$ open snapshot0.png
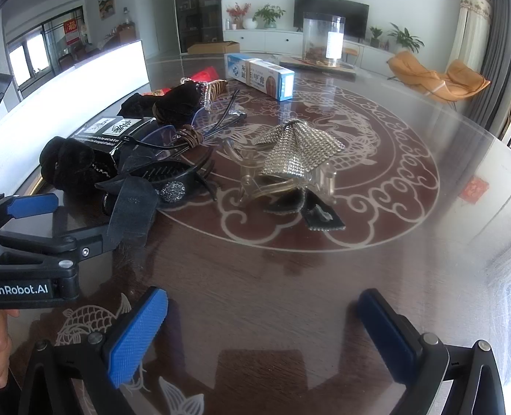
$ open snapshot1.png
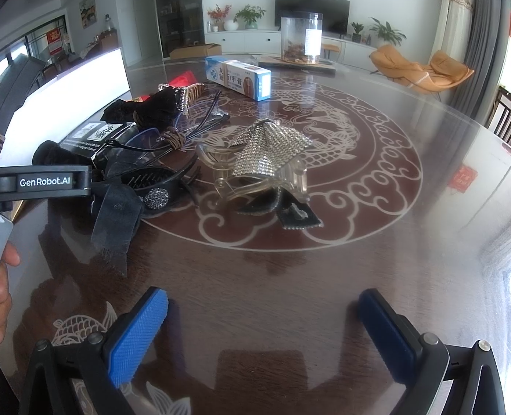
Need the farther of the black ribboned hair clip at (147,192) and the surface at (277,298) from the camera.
black ribboned hair clip at (147,192)
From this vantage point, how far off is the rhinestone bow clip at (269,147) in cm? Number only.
11.1
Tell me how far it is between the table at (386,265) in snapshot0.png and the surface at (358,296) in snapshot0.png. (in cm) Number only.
3.0
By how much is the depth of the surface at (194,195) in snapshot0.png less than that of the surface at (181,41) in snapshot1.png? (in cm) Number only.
239.5
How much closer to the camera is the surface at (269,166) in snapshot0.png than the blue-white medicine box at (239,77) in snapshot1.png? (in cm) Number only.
15.9
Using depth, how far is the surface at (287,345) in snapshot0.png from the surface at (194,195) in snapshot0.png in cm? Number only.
11.8
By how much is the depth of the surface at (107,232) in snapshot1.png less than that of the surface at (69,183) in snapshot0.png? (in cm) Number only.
2.8
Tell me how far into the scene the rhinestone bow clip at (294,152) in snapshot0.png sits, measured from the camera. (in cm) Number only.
11.0
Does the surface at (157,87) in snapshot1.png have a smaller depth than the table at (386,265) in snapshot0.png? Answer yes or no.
No
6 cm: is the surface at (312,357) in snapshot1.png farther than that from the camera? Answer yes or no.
Yes
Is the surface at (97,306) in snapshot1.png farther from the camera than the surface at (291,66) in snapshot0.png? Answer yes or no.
No
